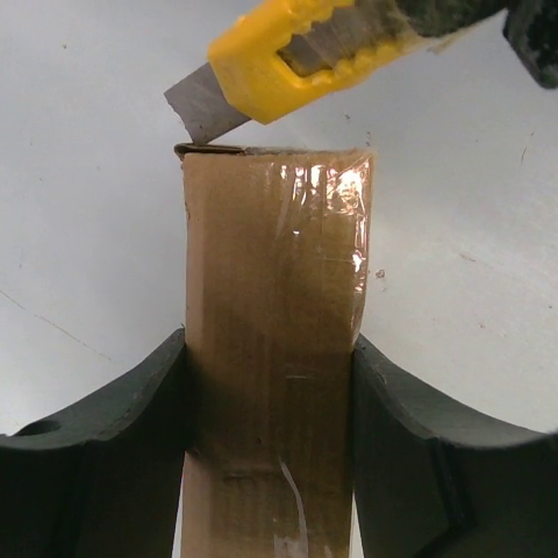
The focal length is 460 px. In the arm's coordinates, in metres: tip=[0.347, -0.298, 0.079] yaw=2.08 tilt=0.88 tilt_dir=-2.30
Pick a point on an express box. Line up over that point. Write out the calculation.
Express box: at (273, 267)
Where the gripper would land: (271, 336)
Gap right in the picture ≈ 0.011 m
Gap up in the picture ≈ 0.024 m
Picture right, in the arm's axes = (cos(yaw), sin(yaw)) = (cos(2.08), sin(2.08)) = (-0.487, 0.873)
Picture up, in the arm's axes = (-sin(yaw), cos(yaw)) = (-0.873, -0.487)
Move = gap right × picture right + gap up × picture up = 0.011 × (-0.487, 0.873) + 0.024 × (-0.873, -0.487) = (-0.026, -0.002) m
Target = tip + move = (0.347, -0.298) + (-0.026, -0.002) = (0.321, -0.300) m
Length of the move = √((-0.026)² + (-0.002)²) = 0.026 m
Lined up before the move (within 0.02 m)? 0.026 ≥ 0.02, so no
